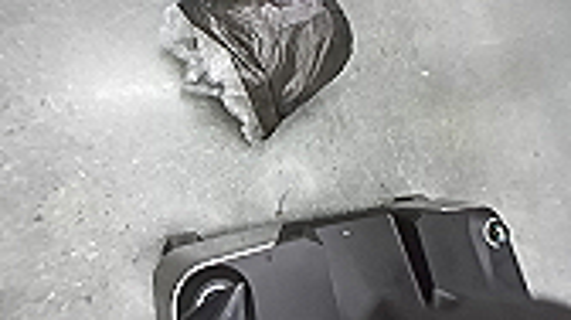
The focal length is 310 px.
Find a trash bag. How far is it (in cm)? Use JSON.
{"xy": [263, 49], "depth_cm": 60.3}
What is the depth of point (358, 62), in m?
0.94
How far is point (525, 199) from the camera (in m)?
1.14
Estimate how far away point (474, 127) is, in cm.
109.6
